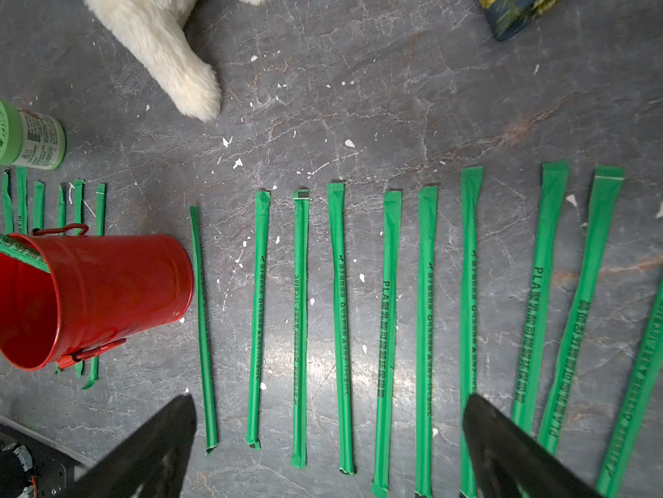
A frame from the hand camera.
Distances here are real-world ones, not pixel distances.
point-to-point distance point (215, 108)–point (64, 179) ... 252 millimetres.
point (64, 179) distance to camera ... 356 millimetres.
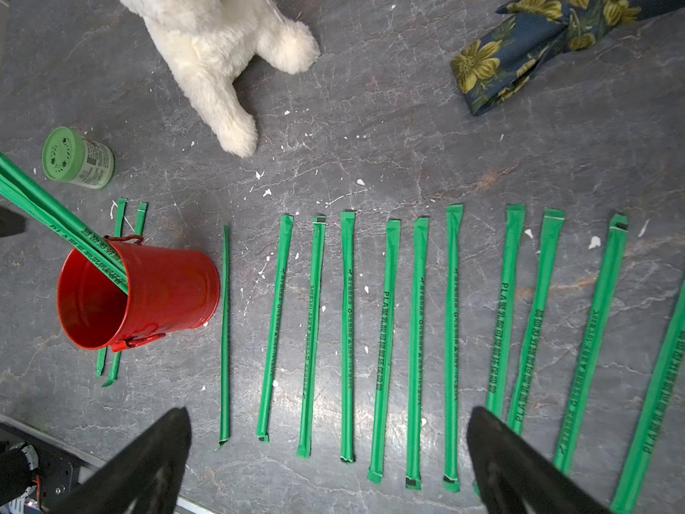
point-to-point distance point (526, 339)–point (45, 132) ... 729 millimetres.
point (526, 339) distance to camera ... 251 millimetres.
